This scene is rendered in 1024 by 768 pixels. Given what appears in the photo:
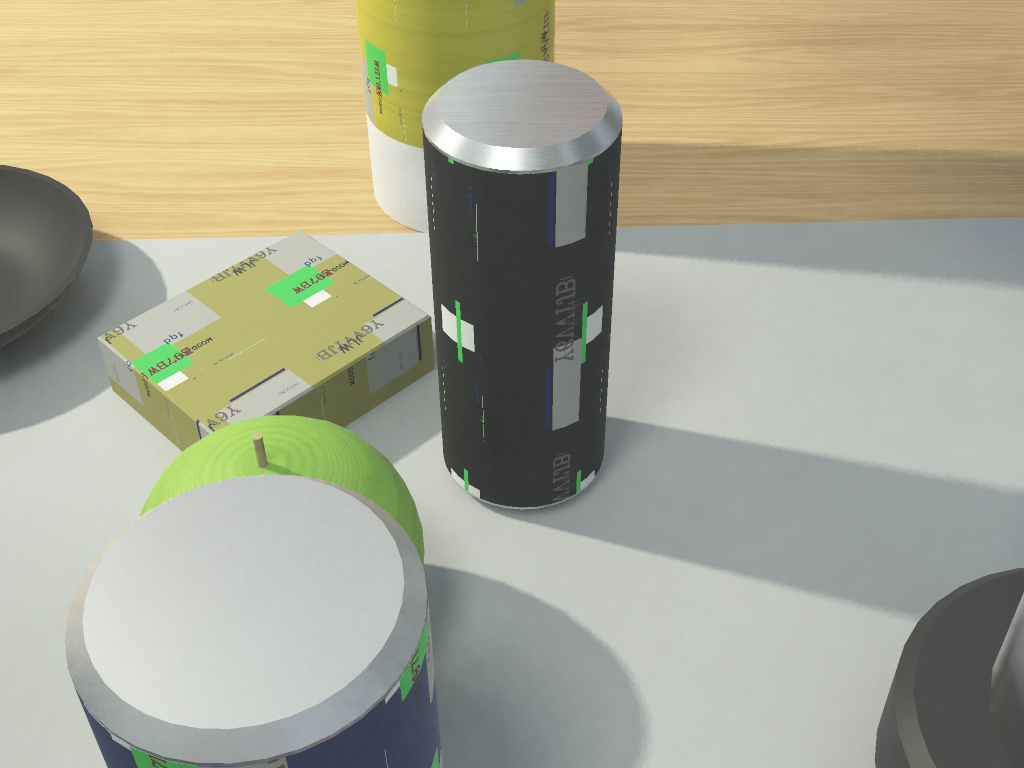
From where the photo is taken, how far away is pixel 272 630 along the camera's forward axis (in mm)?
230

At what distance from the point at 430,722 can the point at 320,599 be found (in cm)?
3.9

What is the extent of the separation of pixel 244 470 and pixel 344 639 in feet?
0.358

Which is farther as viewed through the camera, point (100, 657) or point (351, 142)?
point (351, 142)

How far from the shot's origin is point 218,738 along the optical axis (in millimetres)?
215

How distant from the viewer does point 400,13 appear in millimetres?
461

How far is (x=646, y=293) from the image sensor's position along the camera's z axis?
1.620 ft

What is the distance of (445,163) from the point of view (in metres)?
0.332

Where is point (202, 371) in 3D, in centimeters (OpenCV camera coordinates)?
(-10.2, -0.4, 42.5)

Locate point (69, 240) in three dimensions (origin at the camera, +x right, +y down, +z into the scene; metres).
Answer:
(-0.169, -0.055, 0.495)

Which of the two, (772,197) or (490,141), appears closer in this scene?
(490,141)

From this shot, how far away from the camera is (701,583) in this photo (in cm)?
39.1

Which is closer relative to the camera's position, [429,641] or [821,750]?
[429,641]

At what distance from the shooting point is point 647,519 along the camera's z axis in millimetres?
410

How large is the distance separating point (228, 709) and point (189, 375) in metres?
0.221

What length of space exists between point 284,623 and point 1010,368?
1.051 ft

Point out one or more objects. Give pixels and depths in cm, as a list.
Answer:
- box (269, 345): 43.4 cm

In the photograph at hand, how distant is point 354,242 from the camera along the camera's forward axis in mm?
520
